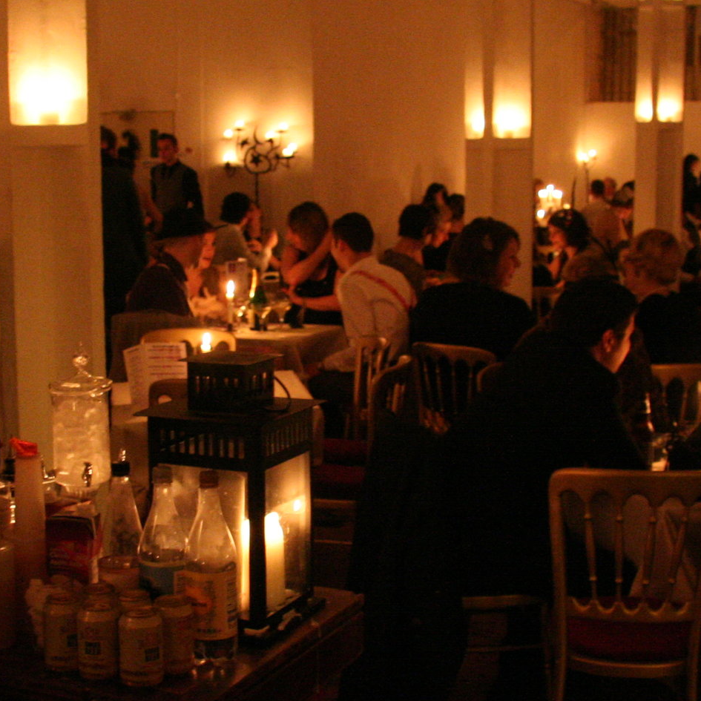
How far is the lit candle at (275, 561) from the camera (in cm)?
212.5
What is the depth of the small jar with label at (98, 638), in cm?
196.5
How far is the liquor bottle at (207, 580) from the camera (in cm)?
200.8
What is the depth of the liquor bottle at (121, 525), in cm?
216.2
